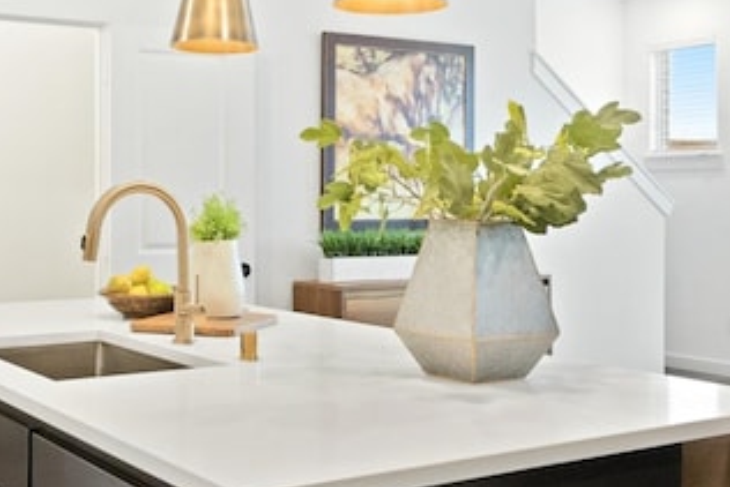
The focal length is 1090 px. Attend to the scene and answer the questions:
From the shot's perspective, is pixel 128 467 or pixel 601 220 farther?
pixel 601 220

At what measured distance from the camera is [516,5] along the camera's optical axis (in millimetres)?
6203

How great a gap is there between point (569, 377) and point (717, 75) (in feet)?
20.8

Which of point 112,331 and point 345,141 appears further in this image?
point 345,141

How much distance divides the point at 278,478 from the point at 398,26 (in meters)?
4.67

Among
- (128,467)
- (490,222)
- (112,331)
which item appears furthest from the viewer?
(112,331)

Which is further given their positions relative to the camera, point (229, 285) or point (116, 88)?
point (116, 88)

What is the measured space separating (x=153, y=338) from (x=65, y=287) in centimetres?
402

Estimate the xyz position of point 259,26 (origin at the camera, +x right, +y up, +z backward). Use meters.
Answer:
(-0.51, 1.05, -5.20)

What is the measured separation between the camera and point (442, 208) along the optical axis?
1880mm

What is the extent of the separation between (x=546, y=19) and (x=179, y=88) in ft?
13.4

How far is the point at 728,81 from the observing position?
7.72 m

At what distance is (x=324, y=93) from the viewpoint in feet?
17.7

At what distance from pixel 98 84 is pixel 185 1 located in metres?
2.50

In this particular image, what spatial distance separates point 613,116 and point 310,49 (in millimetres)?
3666

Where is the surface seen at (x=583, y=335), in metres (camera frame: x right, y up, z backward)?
(1.25, -0.53, -6.54)

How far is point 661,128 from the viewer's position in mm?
8336

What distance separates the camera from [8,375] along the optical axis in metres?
1.95

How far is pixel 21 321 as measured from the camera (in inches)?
109

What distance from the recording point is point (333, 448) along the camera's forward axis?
1.42m

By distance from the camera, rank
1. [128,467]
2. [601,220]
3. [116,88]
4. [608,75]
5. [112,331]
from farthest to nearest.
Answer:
[608,75] > [601,220] > [116,88] > [112,331] > [128,467]

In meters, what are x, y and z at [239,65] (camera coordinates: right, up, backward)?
(-0.59, 0.84, -5.05)

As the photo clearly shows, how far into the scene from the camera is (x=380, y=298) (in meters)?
5.23
